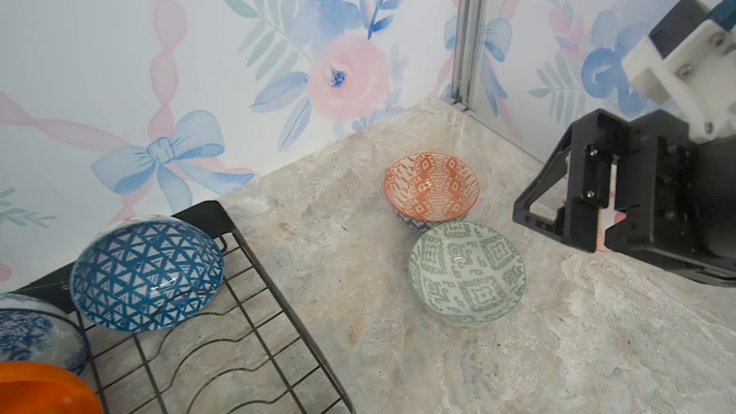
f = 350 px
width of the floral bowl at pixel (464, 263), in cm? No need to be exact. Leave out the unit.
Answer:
11
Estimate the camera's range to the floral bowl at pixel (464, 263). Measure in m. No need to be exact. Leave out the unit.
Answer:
0.41
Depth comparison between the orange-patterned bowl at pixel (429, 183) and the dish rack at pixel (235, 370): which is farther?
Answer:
orange-patterned bowl
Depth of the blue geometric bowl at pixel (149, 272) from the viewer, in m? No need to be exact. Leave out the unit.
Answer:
0.37
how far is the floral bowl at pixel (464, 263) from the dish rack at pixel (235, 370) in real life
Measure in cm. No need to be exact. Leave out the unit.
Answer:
26
